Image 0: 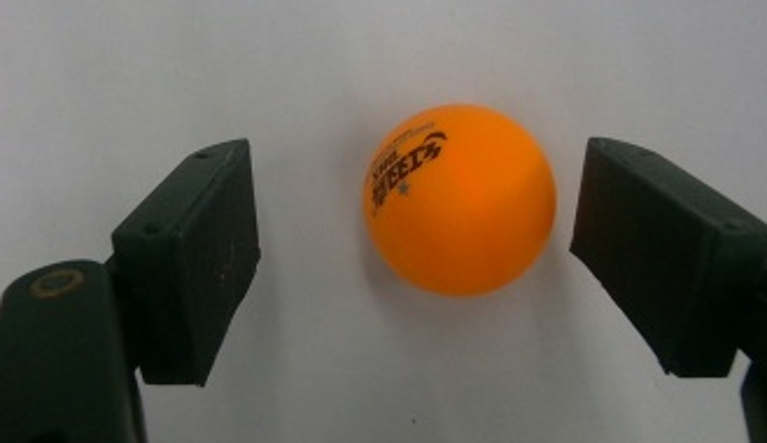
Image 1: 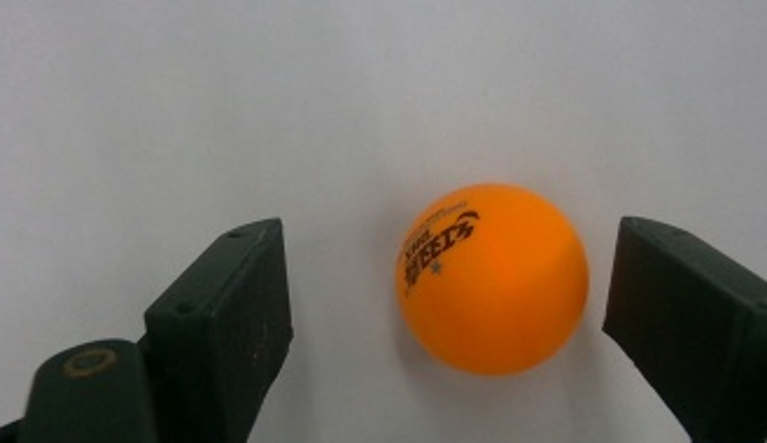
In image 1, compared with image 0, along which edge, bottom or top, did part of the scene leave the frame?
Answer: bottom
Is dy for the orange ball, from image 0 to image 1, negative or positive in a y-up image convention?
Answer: negative
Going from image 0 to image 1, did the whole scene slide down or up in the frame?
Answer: down
